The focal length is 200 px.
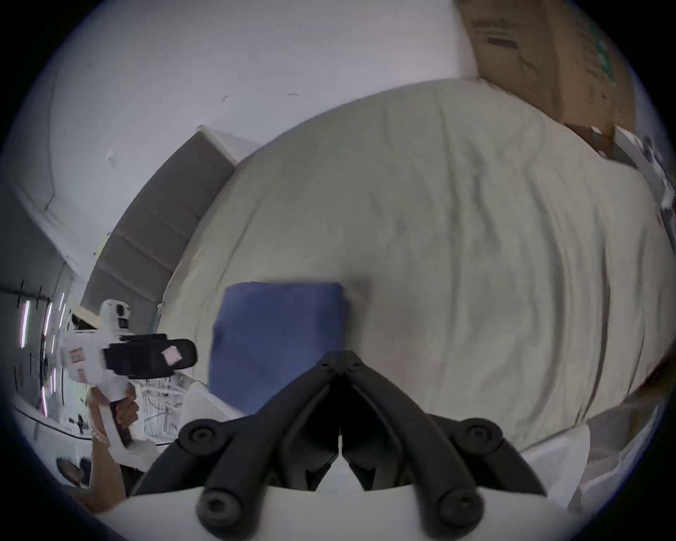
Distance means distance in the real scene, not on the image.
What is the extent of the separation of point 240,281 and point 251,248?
0.081 metres

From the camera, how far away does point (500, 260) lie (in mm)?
184

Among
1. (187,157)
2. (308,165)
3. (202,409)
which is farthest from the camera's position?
(187,157)

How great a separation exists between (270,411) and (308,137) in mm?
825

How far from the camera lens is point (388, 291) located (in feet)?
0.769

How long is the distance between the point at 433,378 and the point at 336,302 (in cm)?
13.1

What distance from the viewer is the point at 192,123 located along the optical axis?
2.608ft

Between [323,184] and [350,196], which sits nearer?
[350,196]

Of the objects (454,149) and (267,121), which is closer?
(454,149)

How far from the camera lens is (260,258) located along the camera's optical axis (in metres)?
0.386

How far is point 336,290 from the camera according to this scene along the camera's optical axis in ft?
0.735

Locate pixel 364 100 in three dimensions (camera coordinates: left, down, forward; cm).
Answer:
(-11.8, -76.8, 68.1)

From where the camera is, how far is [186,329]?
41.1 centimetres

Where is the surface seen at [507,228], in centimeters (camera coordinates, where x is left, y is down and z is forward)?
(-21.8, -5.4, 19.3)

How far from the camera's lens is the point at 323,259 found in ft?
1.007

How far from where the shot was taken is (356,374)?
76 mm

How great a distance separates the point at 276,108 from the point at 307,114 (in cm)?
17.1

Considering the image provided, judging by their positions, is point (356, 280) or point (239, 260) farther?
point (239, 260)

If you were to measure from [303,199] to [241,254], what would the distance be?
0.191 meters

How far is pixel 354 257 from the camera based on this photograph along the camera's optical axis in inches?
11.12

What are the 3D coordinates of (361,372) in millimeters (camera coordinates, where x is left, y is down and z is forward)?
(-10, 44, 79)

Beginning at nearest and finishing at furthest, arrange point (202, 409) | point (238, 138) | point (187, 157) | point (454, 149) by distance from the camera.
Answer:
point (202, 409) < point (454, 149) < point (187, 157) < point (238, 138)

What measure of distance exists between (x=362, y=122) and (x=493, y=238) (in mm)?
560
